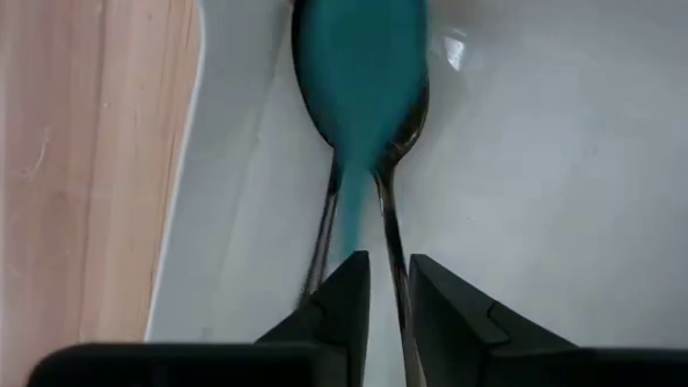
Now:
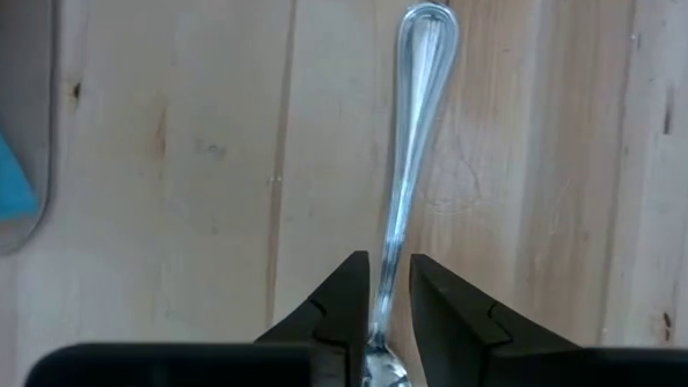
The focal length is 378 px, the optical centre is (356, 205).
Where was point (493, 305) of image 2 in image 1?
on the gripper
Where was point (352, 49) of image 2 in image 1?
out of view
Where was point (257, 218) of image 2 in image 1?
out of view
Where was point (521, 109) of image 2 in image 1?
out of view
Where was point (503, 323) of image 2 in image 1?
on the gripper
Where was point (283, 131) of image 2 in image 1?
out of view
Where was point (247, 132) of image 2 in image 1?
out of view
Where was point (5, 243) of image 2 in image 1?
out of view
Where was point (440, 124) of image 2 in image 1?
out of view
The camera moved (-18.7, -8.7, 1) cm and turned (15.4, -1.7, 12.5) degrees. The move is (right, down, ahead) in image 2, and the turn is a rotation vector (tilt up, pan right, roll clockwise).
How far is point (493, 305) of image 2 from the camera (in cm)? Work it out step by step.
Match in image 1: it moves with the camera, so can't triangulate
Depth ≈ 7.2 cm
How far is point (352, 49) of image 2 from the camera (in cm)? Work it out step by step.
Match in image 1: out of view, so can't triangulate
Depth ≈ 13.4 cm
